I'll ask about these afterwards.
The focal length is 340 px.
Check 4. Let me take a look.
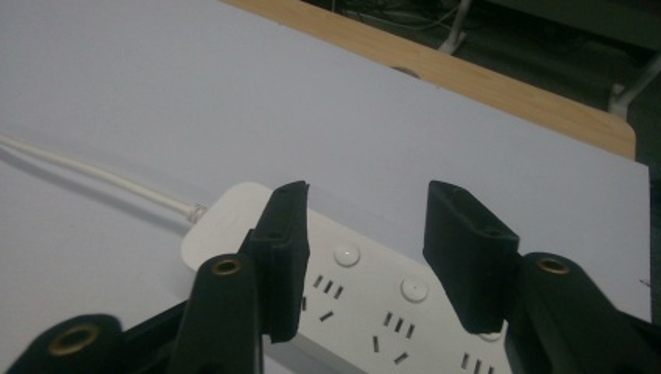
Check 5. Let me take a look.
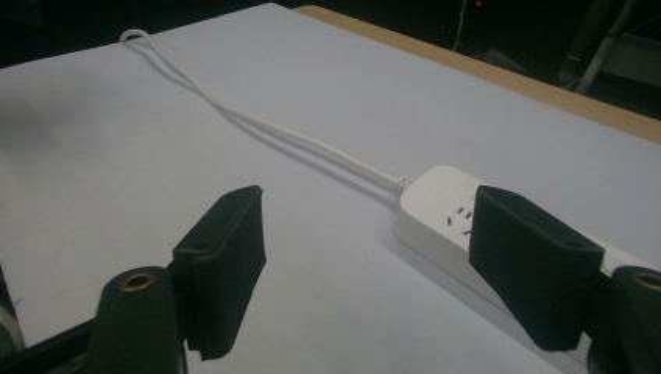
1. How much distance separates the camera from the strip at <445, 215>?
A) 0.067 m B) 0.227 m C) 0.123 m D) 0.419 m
B
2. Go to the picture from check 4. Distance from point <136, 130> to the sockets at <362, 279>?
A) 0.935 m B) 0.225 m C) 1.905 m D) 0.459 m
B
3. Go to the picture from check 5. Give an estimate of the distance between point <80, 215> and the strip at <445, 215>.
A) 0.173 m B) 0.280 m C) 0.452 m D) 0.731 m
B
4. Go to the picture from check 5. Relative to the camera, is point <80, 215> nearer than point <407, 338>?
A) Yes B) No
B
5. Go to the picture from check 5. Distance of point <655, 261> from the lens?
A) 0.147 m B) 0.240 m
B
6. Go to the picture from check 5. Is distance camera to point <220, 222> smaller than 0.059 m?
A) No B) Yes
A
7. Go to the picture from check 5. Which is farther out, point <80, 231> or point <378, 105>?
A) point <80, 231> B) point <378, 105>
B
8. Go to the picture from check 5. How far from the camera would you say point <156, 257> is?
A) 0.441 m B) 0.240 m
B
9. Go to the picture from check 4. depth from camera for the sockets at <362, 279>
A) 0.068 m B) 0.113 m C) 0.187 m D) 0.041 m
C
